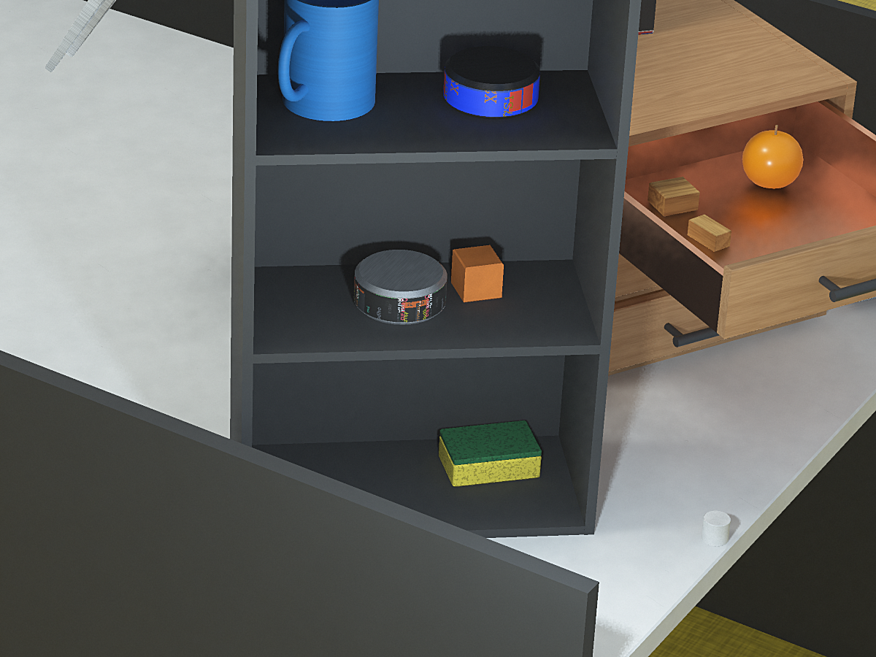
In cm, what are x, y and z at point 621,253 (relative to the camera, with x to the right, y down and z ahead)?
(17.8, -7.3, 282.1)

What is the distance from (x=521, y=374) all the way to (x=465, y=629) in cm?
38.2

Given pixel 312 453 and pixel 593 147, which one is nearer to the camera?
pixel 593 147

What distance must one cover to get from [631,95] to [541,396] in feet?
1.428

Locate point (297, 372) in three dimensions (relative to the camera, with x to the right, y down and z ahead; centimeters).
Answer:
(-13.5, 4.2, 279.5)

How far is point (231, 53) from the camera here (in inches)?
141.52

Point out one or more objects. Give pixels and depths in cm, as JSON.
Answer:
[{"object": "can", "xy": [400, 287], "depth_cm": 263.9}, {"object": "mug", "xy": [329, 58], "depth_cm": 252.2}]

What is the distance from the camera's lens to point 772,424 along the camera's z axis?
292.3 cm

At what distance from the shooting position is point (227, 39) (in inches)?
149.99

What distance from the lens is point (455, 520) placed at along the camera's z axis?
107.80 inches

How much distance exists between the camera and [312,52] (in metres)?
2.522

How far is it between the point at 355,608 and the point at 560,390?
14.84 inches

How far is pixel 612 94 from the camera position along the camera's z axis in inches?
100.22

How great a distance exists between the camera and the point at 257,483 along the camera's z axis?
257.7cm

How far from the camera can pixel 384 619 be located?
8.419ft

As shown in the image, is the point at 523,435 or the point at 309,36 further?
the point at 523,435

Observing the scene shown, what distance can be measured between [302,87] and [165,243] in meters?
0.679

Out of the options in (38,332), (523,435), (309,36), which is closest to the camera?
(309,36)
